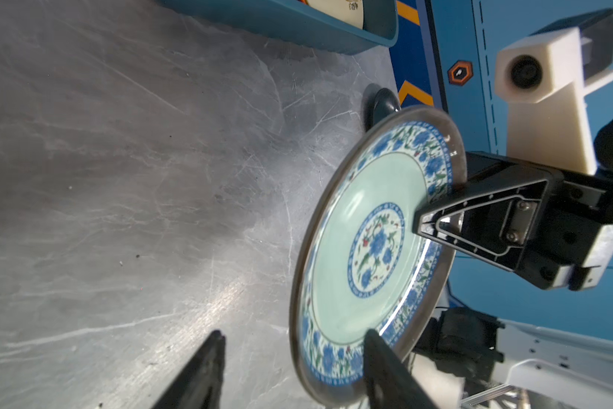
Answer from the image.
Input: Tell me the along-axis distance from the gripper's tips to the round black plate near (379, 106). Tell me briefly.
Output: Something like 39.5 cm.
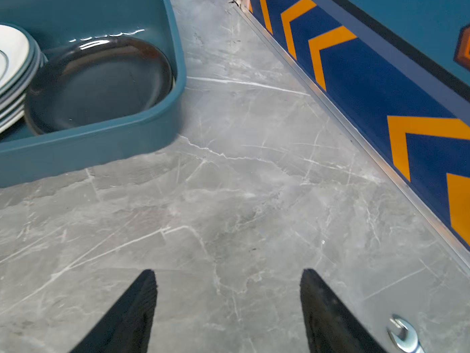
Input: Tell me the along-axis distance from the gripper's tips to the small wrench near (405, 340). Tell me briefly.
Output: Something like 2.7 cm.
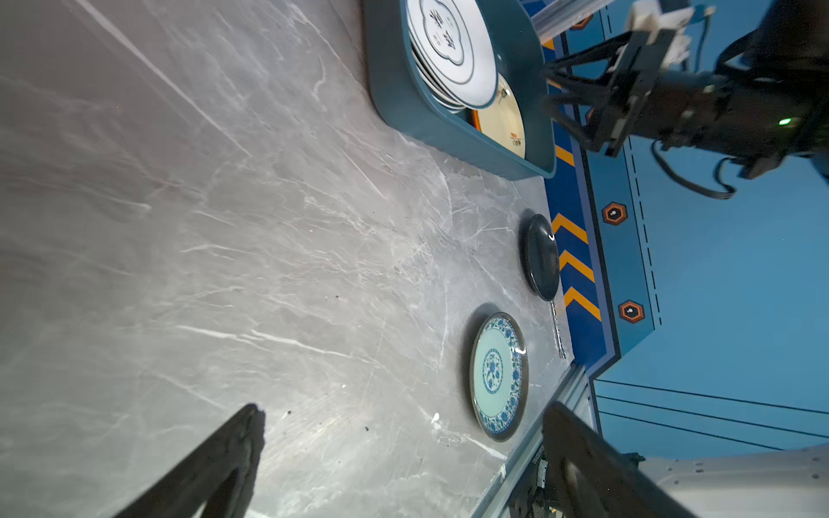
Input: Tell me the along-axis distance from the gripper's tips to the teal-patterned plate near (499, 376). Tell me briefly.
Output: Something like 23.1 cm.
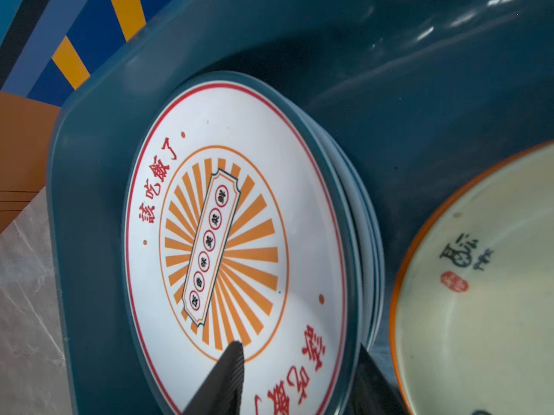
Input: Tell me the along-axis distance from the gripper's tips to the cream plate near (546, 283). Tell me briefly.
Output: Something like 1.2 cm.
